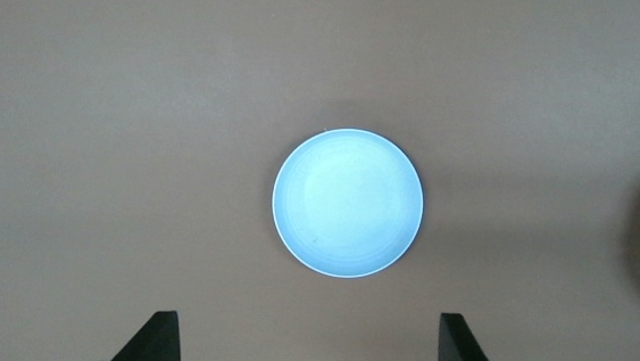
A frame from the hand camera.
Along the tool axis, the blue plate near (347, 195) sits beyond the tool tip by 43.8 centimetres.
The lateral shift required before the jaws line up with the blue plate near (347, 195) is 2.4 centimetres to the right.
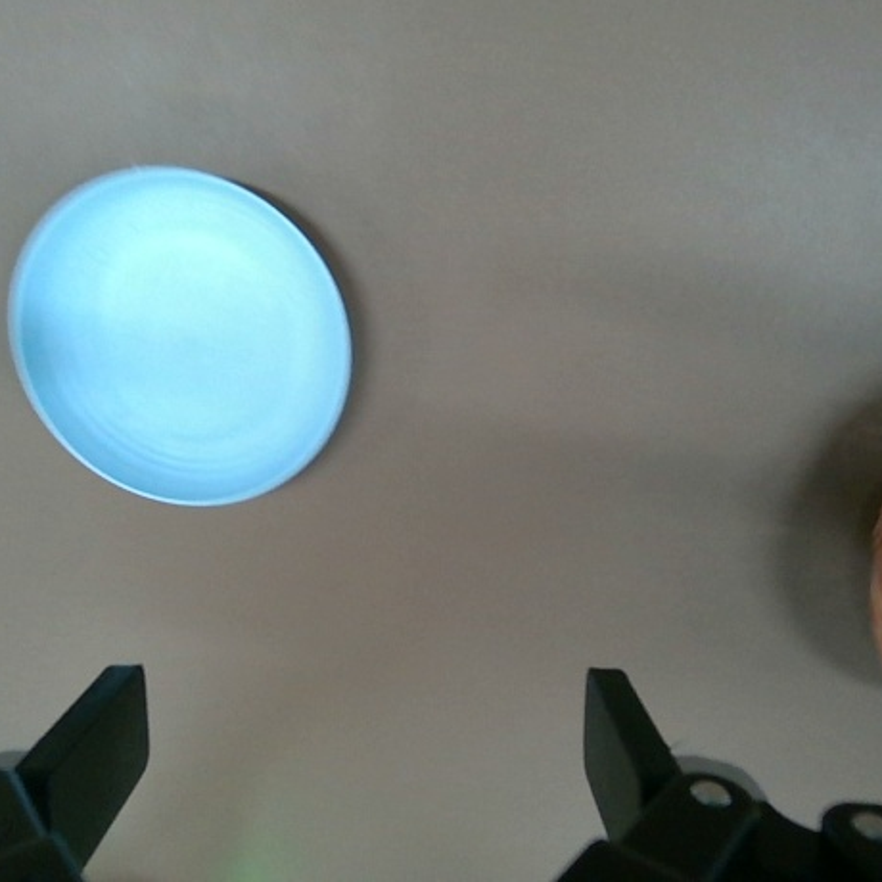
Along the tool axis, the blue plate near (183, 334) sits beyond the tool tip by 29.4 centimetres.
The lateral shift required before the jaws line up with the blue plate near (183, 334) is 12.9 centimetres to the left.
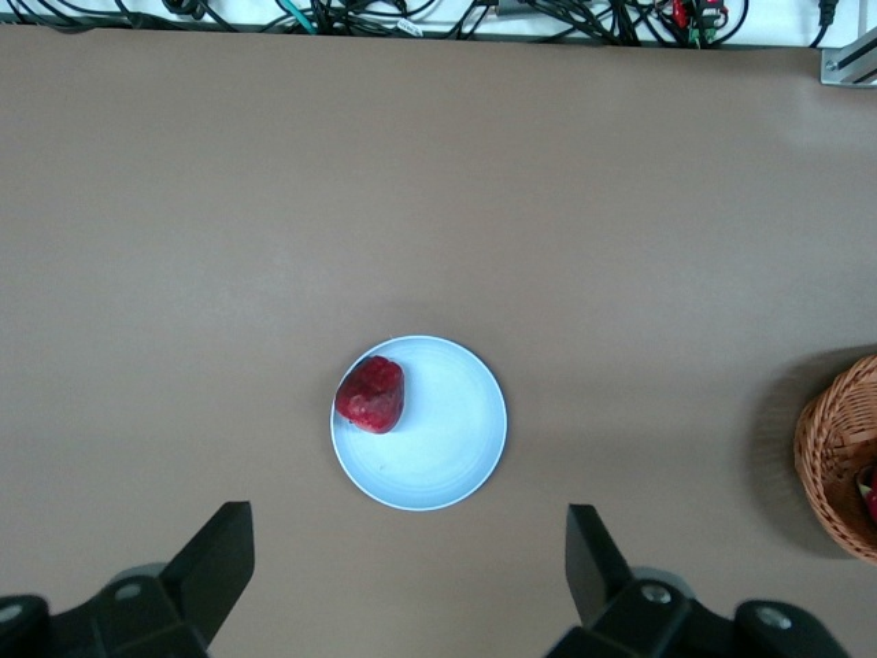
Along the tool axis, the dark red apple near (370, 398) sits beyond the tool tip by 37.6 centimetres.
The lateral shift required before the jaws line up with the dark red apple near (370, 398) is 6.4 centimetres to the left.
